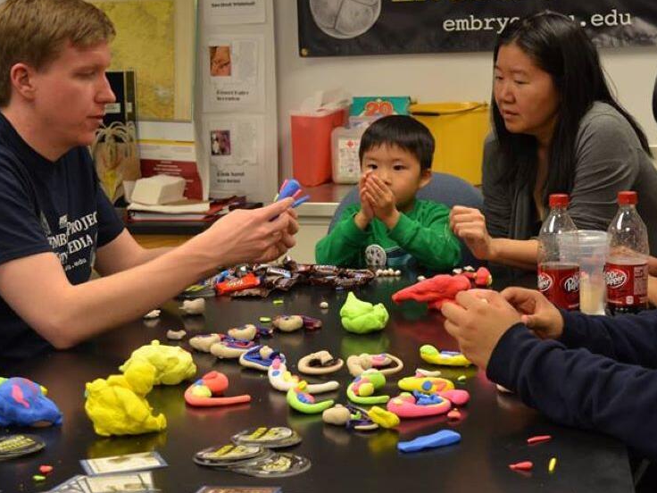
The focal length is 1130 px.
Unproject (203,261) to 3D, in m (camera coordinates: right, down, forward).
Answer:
(-0.25, 0.03, 2.28)

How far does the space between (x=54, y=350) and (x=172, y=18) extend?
2.92 meters

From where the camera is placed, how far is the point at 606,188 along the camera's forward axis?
2.95 metres

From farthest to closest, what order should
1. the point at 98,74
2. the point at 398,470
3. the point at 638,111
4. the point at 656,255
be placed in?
the point at 638,111 → the point at 656,255 → the point at 98,74 → the point at 398,470

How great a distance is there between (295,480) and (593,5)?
11.4ft

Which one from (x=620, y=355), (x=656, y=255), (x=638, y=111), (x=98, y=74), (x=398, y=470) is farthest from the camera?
(x=638, y=111)

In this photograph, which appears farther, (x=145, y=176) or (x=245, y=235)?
(x=145, y=176)

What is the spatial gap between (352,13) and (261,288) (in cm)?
237

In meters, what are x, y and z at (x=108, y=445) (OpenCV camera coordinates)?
(-0.31, 0.28, 1.60)

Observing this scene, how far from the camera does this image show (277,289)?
2.63m

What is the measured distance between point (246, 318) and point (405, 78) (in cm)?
257

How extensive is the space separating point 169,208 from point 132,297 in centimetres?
243

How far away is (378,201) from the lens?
3004mm

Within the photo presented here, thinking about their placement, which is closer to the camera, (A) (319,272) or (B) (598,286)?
(B) (598,286)

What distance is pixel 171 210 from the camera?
458 centimetres

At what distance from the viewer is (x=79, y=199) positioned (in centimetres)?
257

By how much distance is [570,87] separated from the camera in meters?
3.04

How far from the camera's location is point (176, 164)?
491cm

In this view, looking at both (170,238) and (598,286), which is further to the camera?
(170,238)

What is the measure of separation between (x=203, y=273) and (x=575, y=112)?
127cm

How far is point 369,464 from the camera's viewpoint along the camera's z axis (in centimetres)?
148

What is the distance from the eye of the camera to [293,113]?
185 inches

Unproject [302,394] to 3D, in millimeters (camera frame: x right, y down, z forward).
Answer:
(-40, 227, 1745)
